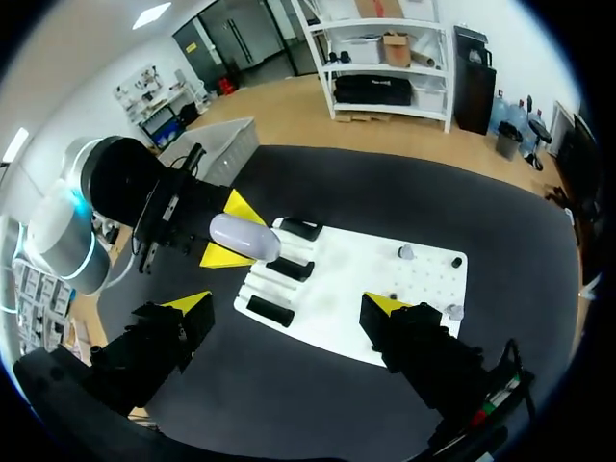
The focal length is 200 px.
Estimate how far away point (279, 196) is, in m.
0.368
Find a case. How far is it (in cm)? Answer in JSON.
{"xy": [245, 236], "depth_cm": 12.8}
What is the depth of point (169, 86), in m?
3.074
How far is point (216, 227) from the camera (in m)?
0.132
